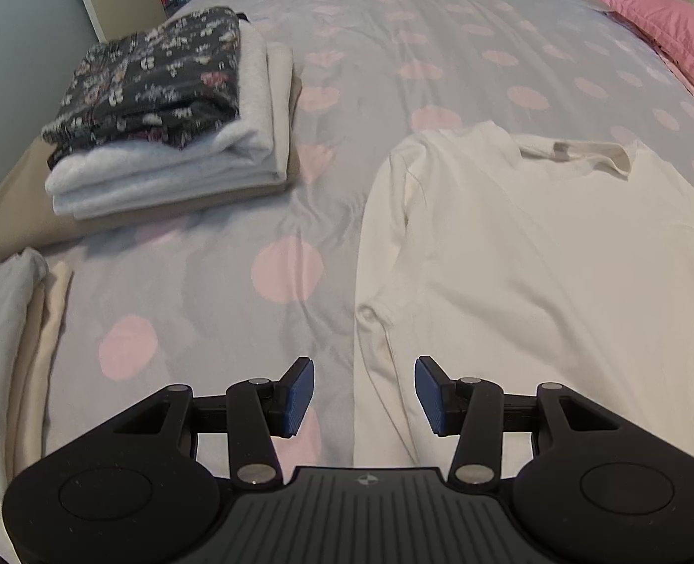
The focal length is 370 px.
Input: Distance of the surface at (370, 22) from camera < 40 centimetres? (yes/no)
Output: No
Input: Checking: how far is the surface at (346, 407) from my camera right now? No need to be exact.
Output: Around 27 centimetres
Input: So how far away from us is the surface at (483, 292) in this picture? No need to be exact.
Output: Around 31 centimetres
Input: If I drew a straight line from the surface at (677, 330) to the surface at (189, 237), how long would it be? No need to be exact.
Output: Around 53 centimetres
